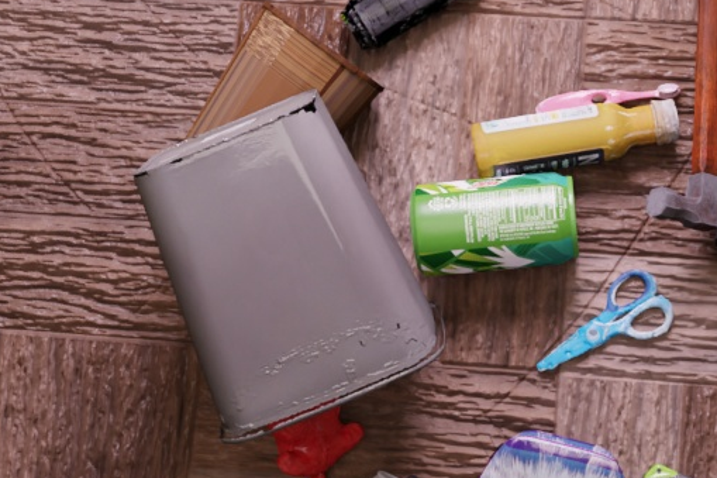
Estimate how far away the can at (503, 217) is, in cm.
115.8
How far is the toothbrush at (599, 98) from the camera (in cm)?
120.2
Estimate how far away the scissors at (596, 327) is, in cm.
117.5
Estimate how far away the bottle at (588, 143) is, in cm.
117.9
